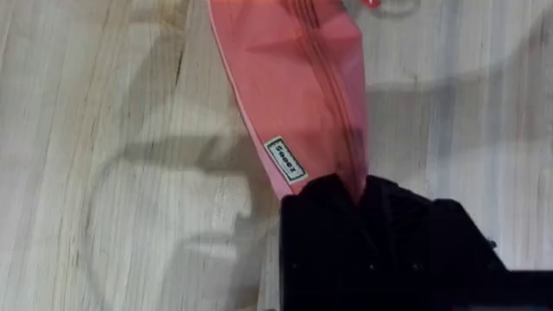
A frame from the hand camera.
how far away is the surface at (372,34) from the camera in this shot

289 mm

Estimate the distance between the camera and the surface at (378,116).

284 mm

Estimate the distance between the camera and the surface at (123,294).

251 mm

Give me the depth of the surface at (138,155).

260 mm

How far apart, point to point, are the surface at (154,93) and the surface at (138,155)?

54 mm

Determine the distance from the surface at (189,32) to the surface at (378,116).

182 mm

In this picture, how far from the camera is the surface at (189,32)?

271 mm

